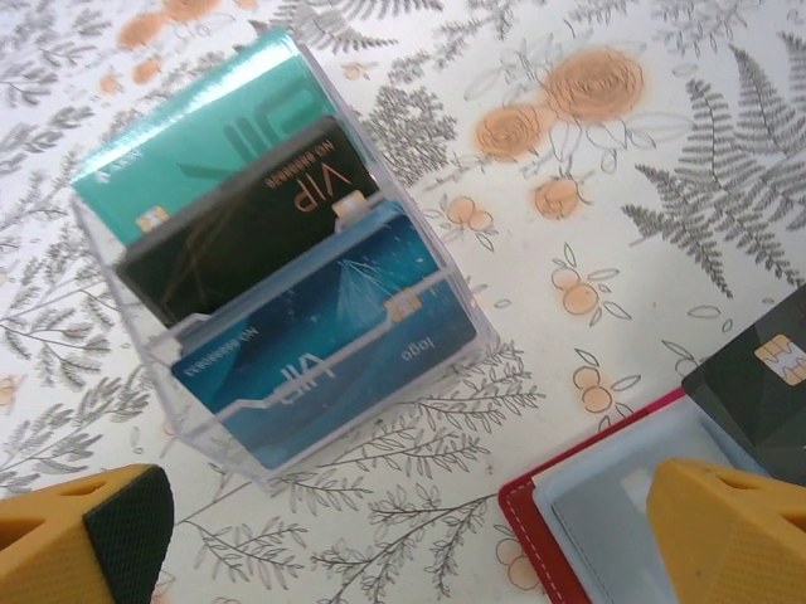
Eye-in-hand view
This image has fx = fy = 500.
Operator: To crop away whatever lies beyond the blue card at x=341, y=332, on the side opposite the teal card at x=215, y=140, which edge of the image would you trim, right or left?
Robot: Right
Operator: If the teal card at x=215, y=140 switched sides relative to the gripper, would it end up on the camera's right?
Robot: Yes
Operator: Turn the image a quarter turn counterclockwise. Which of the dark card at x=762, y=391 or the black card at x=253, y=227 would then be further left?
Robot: The black card
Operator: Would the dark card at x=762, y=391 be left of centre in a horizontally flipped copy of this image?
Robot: Yes
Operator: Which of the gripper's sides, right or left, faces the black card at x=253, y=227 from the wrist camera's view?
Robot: Left
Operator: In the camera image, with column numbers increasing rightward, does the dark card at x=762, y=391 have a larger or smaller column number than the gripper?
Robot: Larger
